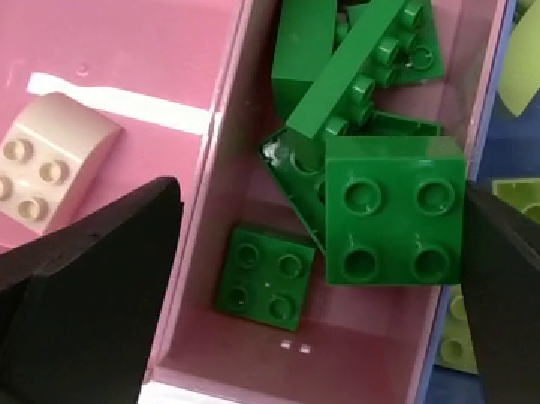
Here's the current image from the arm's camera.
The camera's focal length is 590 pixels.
- the green lego at pixel (265, 280) left or right of hand: left
- end effector approach offset of the green lego at pixel (265, 280) (m): 0.012
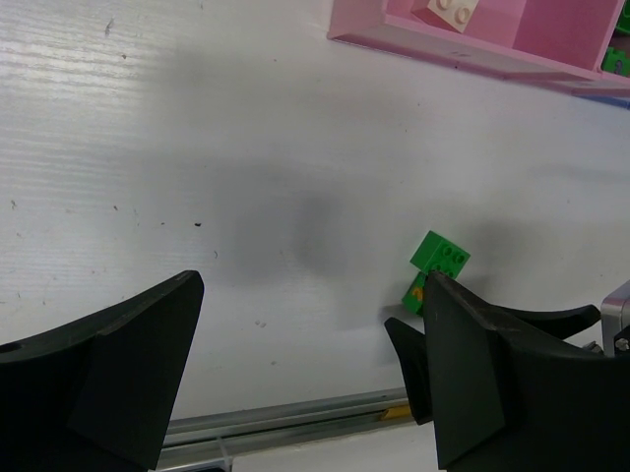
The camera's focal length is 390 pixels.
- the green lego at pixel (436, 255) left or right of hand: right
- end effector approach offset of the green lego at pixel (436, 255) (m): 0.109
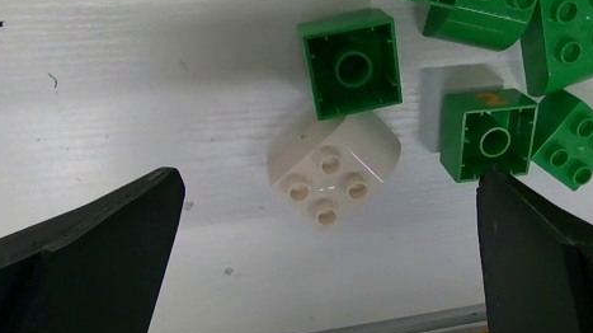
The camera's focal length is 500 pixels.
- the small square green brick at pixel (351, 50) left or right of hand: right
- end effector approach offset of the white lego at pixel (334, 164) (m): 0.027
